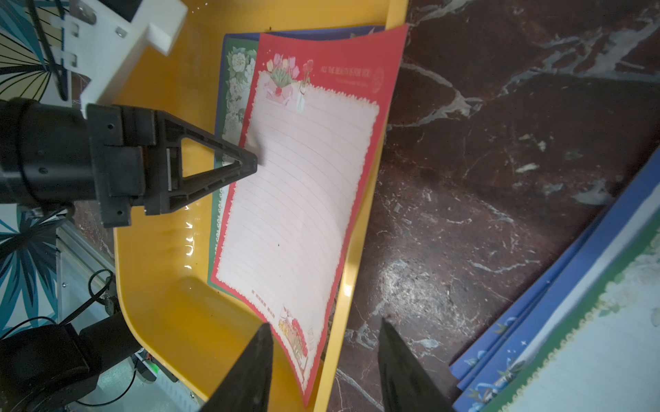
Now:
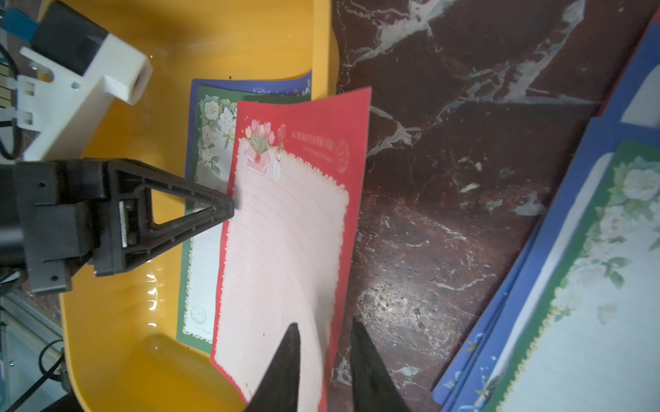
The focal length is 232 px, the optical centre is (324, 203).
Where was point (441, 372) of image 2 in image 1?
[463, 348]
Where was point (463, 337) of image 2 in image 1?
[493, 319]
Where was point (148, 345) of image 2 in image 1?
[184, 285]
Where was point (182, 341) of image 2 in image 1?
[213, 286]
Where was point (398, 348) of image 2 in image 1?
[421, 321]
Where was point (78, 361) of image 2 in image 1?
[126, 286]
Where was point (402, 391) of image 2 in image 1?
[420, 361]
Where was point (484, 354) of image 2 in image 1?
[513, 338]
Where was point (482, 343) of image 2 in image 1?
[513, 327]
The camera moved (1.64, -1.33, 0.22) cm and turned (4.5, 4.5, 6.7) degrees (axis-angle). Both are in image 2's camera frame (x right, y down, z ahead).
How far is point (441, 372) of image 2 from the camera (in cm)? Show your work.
Match in image 1: (463, 348)
Lens distortion: small, but non-square pixels can throw off triangulation
Depth by eye ≈ 17.3 cm
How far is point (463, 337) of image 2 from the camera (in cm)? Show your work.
Match in image 1: (493, 319)
Lens distortion: small, but non-square pixels can throw off triangulation
Depth by eye ≈ 16.5 cm
